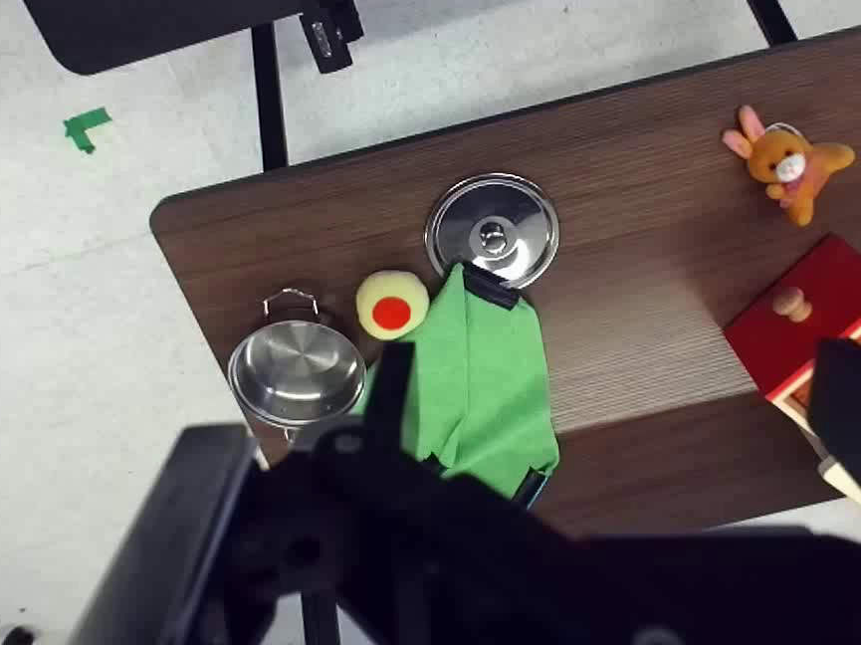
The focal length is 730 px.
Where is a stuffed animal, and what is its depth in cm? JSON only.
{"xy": [793, 165], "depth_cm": 50.4}
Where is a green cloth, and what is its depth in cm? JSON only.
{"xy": [479, 417], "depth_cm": 60.0}
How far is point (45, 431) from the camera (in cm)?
142.5
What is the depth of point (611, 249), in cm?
55.0
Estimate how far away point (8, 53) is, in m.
1.080
